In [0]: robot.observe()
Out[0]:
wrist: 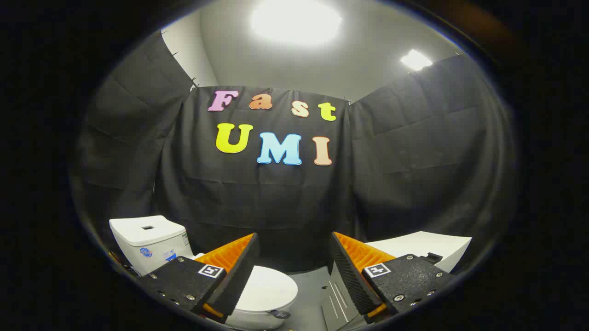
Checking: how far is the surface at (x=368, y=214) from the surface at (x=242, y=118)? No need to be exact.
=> 1424 mm
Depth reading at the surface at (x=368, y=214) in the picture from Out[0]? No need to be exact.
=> 1026 mm
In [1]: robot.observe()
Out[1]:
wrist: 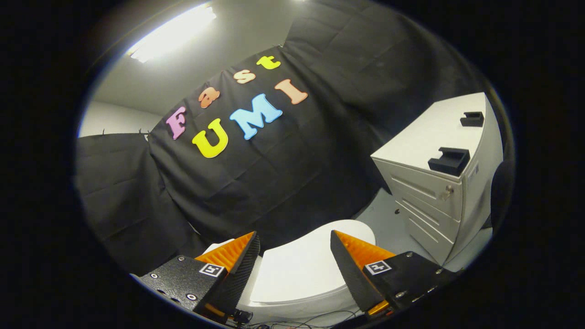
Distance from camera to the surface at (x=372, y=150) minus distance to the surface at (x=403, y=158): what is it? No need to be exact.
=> 781 mm
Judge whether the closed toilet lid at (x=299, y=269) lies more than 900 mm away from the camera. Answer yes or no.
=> No
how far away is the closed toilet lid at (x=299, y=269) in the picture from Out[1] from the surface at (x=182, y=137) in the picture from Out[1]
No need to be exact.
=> 1465 mm
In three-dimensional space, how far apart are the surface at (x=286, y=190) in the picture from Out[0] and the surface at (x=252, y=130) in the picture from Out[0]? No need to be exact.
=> 665 mm
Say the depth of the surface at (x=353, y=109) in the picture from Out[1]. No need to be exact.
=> 1037 mm
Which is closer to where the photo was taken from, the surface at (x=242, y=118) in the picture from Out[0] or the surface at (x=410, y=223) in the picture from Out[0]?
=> The surface at (x=410, y=223) in the picture from Out[0]
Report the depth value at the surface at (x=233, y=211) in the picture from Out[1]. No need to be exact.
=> 1054 mm
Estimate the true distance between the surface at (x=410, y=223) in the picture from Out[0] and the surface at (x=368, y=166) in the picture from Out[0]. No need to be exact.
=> 622 mm
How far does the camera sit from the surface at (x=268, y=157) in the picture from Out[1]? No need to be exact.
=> 1080 mm
